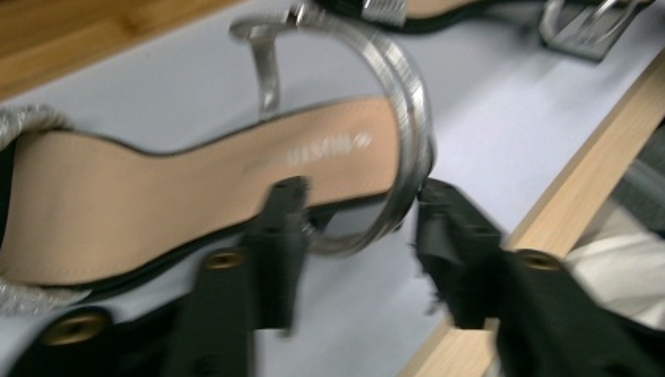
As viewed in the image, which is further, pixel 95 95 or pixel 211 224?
pixel 95 95

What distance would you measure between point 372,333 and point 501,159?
0.435ft

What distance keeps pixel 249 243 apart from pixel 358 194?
6.3 centimetres

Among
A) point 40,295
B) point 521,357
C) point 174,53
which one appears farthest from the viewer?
point 174,53

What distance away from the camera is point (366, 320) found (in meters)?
0.160

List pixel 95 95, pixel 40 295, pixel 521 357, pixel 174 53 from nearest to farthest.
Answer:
pixel 521 357 < pixel 40 295 < pixel 95 95 < pixel 174 53

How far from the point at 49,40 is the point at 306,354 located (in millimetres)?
239

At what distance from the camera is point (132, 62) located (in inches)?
8.64

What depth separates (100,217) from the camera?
15.7 centimetres

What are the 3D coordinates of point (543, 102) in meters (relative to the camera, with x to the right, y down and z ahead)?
(0.149, -0.061, 0.241)

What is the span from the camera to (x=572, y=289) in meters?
0.062

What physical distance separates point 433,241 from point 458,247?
1.0cm

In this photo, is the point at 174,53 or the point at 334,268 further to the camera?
the point at 174,53

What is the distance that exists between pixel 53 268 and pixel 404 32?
257mm

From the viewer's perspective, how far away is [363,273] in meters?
0.171

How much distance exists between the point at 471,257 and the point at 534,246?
0.446 ft

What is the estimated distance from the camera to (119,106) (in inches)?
7.96

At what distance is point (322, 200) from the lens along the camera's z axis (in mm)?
132

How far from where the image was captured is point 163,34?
9.21 inches

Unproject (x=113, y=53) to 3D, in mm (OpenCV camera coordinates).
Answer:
(-141, -87, 219)

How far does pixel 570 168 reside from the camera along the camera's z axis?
214 mm

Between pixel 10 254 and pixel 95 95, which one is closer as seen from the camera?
pixel 10 254

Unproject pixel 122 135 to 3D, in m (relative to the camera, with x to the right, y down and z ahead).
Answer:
(-0.119, -0.030, 0.193)
